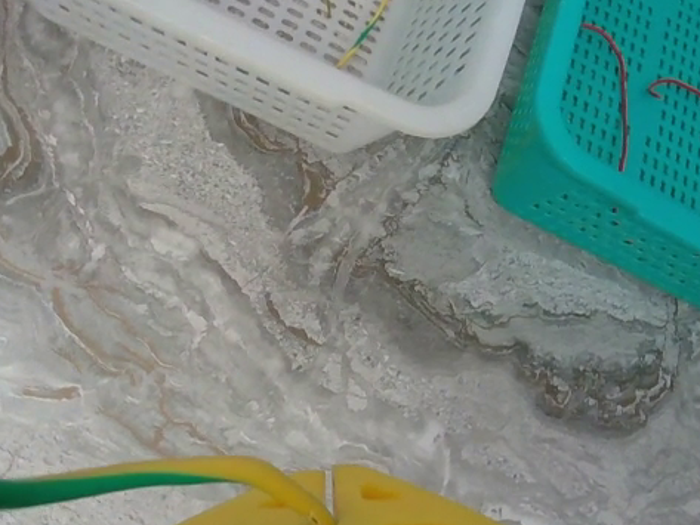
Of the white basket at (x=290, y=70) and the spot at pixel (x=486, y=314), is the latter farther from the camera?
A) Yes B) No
A) Yes

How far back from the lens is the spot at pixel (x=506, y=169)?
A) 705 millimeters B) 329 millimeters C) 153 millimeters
B) 329 millimeters

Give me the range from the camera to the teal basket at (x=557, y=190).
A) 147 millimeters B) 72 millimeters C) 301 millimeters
C) 301 millimeters

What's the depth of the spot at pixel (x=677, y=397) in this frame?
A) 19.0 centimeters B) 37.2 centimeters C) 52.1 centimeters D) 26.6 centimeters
B) 37.2 centimeters

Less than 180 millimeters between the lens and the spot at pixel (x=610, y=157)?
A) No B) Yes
A) No

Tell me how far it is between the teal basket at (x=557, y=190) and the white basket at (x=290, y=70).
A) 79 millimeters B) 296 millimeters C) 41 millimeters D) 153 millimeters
D) 153 millimeters

